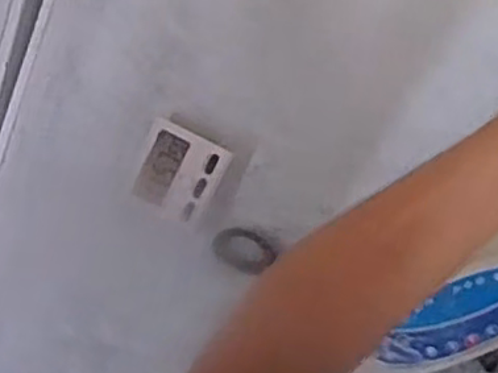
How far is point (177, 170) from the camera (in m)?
0.591
